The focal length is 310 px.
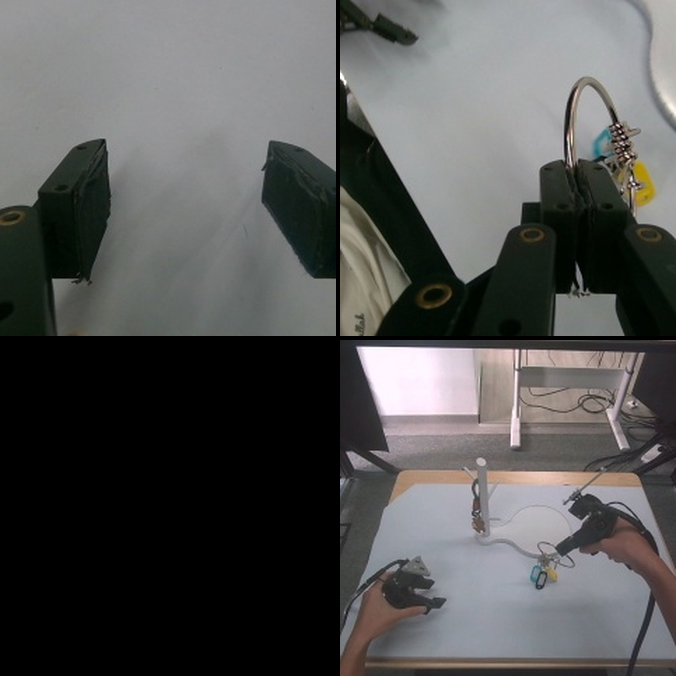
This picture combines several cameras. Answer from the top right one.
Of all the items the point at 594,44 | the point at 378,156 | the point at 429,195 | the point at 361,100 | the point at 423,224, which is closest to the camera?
the point at 594,44

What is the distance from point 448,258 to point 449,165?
9.2 centimetres

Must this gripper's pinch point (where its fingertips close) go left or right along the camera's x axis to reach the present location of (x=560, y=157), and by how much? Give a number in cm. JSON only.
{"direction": "right", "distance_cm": 2.5}

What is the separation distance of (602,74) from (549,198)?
214 mm

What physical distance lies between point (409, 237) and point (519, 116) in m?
0.24

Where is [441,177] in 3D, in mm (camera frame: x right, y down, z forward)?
(-66, 9, 322)

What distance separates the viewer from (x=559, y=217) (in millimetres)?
78

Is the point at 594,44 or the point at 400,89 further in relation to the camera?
the point at 400,89

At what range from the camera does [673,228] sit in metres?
0.23

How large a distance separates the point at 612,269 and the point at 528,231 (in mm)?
26

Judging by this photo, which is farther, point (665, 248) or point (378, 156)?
point (378, 156)

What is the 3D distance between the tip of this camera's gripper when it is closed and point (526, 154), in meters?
0.18

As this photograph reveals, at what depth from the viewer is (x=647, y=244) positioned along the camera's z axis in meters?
0.07

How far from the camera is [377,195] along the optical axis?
46.4cm

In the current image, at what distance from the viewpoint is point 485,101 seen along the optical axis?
311 millimetres

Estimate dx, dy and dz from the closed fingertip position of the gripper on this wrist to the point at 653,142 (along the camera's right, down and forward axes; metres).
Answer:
(0.098, -0.028, 0.129)

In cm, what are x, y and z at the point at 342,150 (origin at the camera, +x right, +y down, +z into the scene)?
(-28.5, -3.0, 56.6)

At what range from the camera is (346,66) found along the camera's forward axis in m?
0.40

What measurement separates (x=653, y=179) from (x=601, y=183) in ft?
0.57

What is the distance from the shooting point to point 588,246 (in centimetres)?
7.9

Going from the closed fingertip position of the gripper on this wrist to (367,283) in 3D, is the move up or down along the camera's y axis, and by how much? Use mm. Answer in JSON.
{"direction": "down", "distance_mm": 135}

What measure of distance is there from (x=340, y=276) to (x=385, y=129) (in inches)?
7.45

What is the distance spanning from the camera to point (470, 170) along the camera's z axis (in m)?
0.31

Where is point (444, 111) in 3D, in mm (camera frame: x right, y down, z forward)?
(-65, -60, 330)

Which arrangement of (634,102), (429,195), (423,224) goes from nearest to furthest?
(634,102) → (429,195) → (423,224)

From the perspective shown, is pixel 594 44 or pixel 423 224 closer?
pixel 594 44

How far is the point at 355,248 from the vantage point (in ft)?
1.35
